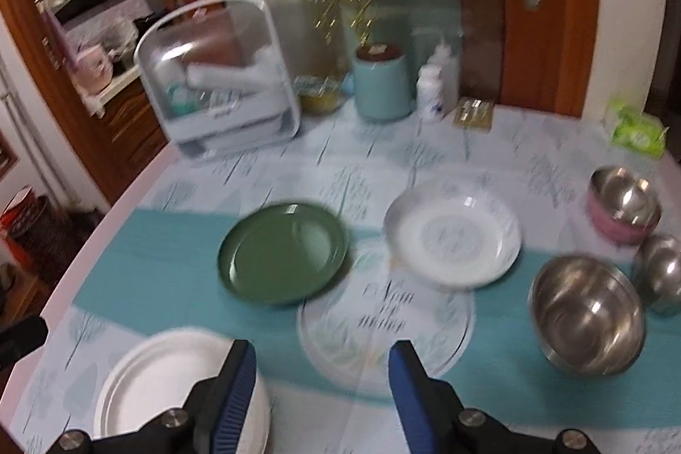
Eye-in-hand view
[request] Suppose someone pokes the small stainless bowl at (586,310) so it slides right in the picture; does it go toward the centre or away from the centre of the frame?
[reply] away from the centre
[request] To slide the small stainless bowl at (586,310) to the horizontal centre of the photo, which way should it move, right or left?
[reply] left
